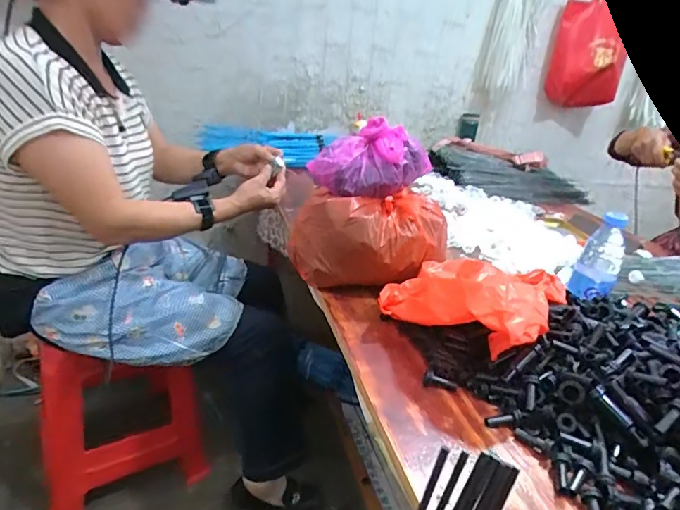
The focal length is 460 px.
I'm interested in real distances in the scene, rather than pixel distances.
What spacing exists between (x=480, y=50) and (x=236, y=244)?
1024mm

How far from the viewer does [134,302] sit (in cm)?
89.1

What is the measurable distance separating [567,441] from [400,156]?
43.2cm

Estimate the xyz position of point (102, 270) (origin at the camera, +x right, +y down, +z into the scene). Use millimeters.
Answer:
(-456, 30, 883)

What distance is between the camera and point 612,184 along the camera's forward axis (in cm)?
185.2

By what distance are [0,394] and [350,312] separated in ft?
4.05

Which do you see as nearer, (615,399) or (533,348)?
(615,399)

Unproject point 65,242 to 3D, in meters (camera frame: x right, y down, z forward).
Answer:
(-0.493, -0.022, 0.826)

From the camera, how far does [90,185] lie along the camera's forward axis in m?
0.77

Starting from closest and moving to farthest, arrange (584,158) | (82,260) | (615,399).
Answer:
(615,399) → (82,260) → (584,158)

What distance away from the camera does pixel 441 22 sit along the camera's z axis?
1446 mm

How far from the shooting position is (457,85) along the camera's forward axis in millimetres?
1567

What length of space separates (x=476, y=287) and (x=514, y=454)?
176 millimetres

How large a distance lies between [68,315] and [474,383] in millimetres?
733

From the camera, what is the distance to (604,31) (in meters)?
1.48

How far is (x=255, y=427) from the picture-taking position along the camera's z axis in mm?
1387

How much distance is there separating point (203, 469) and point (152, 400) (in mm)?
228

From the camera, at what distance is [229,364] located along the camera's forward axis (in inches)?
56.18

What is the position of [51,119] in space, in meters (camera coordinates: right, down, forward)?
(-0.428, -0.201, 0.683)

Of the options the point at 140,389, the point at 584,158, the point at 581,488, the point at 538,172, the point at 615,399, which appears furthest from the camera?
the point at 584,158

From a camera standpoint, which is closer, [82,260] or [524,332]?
[524,332]

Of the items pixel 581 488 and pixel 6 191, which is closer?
pixel 581 488

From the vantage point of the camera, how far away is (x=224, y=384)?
4.608ft
